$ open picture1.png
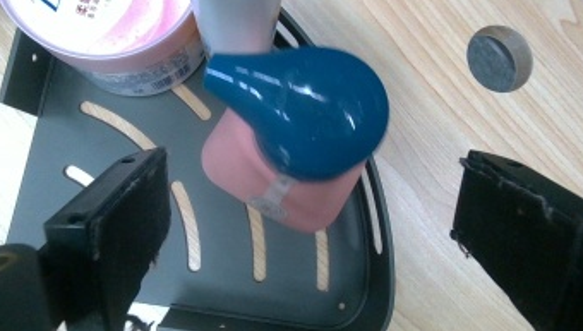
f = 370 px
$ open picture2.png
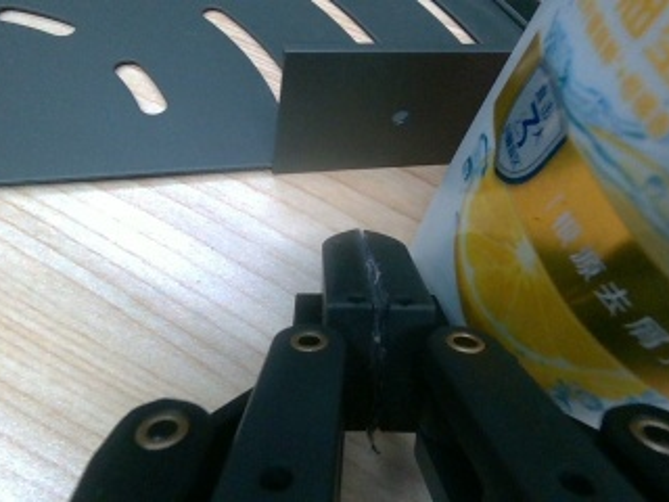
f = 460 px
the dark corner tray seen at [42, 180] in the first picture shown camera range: 220 millimetres.
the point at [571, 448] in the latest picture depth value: 52 millimetres.
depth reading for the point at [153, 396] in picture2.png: 93 millimetres.
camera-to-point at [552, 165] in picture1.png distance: 270 millimetres.
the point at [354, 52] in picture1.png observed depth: 255 millimetres.
